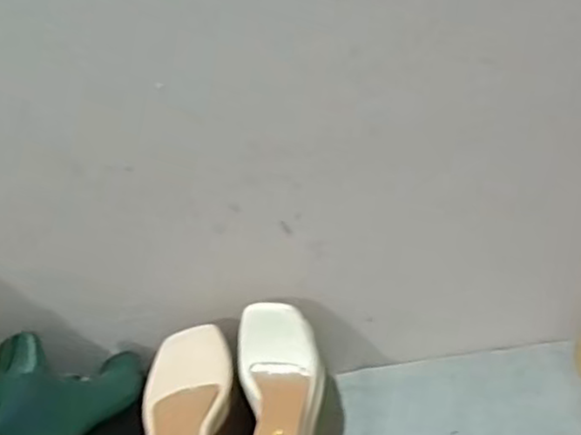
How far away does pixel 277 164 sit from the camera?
696mm

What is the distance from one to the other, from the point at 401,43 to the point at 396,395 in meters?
0.422

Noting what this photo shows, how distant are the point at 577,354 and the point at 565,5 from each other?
1.369ft

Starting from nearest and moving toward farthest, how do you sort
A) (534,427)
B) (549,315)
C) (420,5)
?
(420,5) < (534,427) < (549,315)

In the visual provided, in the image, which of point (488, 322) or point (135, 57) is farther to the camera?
point (488, 322)

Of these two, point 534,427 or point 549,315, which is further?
point 549,315

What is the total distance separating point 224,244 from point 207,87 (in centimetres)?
18.4

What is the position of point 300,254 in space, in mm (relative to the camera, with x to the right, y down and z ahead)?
(14, 42, 768)

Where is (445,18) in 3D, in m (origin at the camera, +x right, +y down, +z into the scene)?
(0.142, -0.182, 0.612)

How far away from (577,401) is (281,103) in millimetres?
480

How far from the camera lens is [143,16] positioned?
2.016ft

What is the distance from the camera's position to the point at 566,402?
748mm

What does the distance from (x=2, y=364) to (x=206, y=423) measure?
0.248 metres

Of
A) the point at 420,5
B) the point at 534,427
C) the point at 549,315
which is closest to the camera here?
the point at 420,5

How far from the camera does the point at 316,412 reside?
733 millimetres

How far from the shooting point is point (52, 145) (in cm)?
70.2

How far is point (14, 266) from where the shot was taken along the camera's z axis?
0.812 meters

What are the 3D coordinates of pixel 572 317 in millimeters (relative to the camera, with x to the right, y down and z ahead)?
(358, 128, 811)

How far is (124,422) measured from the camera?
76.4 centimetres

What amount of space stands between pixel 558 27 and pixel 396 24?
0.543ft

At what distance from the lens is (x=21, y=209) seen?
2.510 ft

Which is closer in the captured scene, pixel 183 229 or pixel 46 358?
pixel 183 229

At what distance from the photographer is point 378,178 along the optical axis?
0.706 m
